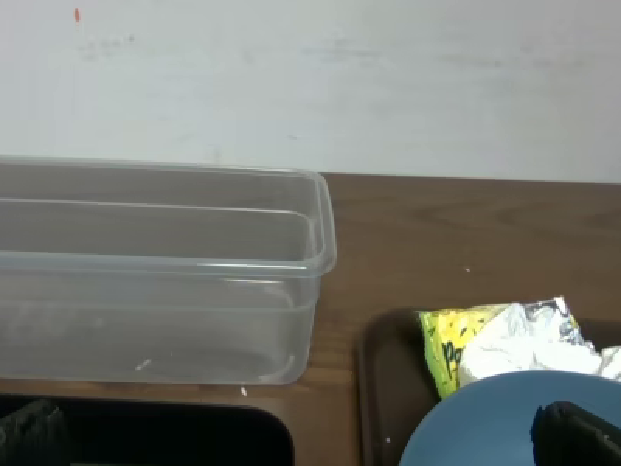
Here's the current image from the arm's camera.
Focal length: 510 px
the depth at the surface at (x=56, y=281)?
It's 26.9 cm away.
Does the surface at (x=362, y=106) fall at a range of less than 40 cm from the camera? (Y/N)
N
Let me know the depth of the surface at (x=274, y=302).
Roughly 28.0 cm from the viewpoint.
